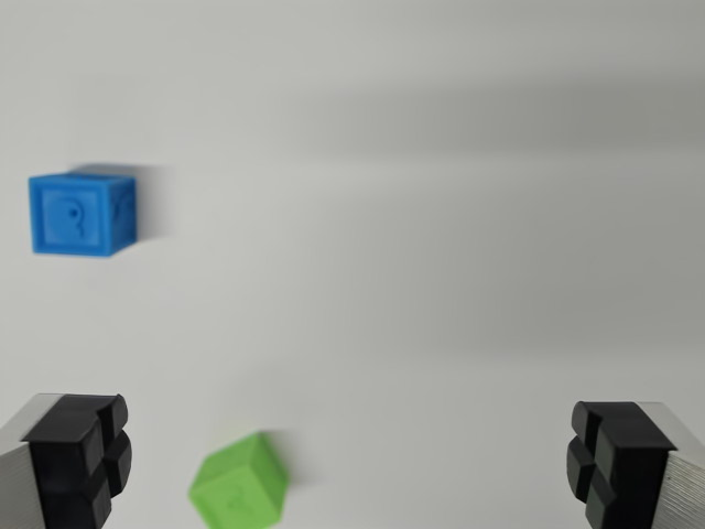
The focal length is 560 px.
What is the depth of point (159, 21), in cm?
40.9
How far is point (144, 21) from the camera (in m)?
0.409
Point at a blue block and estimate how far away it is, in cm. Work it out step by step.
Position in the image: (83, 213)
Edges: (83, 173), (83, 256)
Span in pixels = 256 - 173 = 83 px
Actual span ≈ 5.8 cm
Depth = focal length × actual span / span in pixels = 560 × 5.8 / 83 = 39.1 cm
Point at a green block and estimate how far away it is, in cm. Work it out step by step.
Position in the image: (239, 485)
Edges: (199, 512), (284, 467)
Span in pixels = √((284 - 199)² + (512 - 467)²) = 96 px
Actual span ≈ 7.8 cm
Depth = focal length × actual span / span in pixels = 560 × 7.8 / 96 = 45.5 cm
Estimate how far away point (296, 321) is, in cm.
45.6
